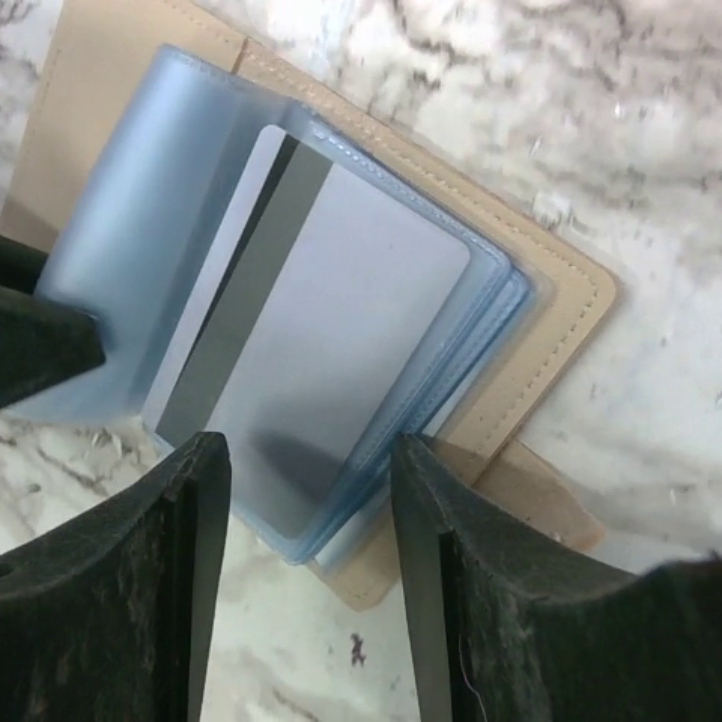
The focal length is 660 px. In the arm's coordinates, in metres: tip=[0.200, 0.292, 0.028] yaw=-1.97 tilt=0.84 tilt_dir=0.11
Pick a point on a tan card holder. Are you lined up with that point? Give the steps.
Tan card holder: pixel (54, 161)
Spot straight below the gripper: (320, 441)
Offset right in the image ≈ -0.092 m
Offset up in the image ≈ 0.071 m
Image right, in the arm's axes = (cos(yaw), sin(yaw)) = (cos(-1.97), sin(-1.97)) = (-0.389, -0.921)
Image up, in the arm's axes = (-sin(yaw), cos(yaw)) = (0.921, -0.389)
Move = offset right × image right + offset up × image up = -0.092 × (-0.389, -0.921) + 0.071 × (0.921, -0.389) = (0.101, 0.057) m
Target = tip + move = (0.200, 0.292) + (0.101, 0.057) = (0.301, 0.349) m
Length of the move = √(0.101² + 0.057²) = 0.116 m
Lined up (within 0.02 m)? 0.116 ≥ 0.02, so no
